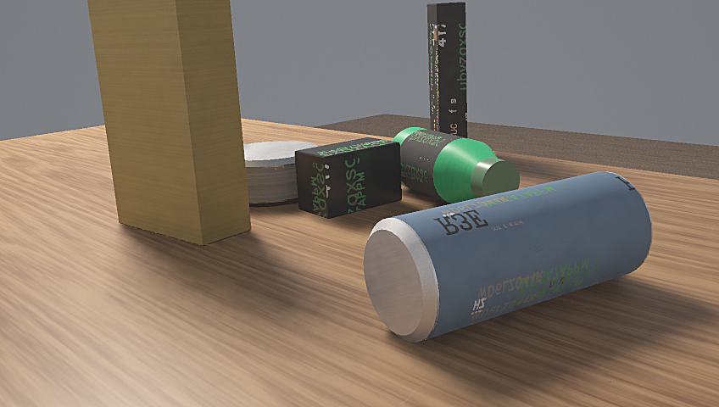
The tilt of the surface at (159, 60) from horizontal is 90°.
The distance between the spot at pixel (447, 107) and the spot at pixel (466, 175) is 7 inches.
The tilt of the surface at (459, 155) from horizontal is 45°.
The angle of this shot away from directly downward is 75°.
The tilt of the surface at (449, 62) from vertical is 0°.
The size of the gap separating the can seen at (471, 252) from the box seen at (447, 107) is 10 inches.
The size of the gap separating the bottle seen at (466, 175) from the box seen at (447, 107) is 3 inches.
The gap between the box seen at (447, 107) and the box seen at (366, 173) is 4 inches.
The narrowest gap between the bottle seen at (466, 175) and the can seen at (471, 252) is 3 inches.
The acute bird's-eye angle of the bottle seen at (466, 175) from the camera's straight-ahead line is 26°.
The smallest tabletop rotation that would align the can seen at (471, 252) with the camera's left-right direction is 31°.
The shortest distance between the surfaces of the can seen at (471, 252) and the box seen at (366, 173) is 6 inches.
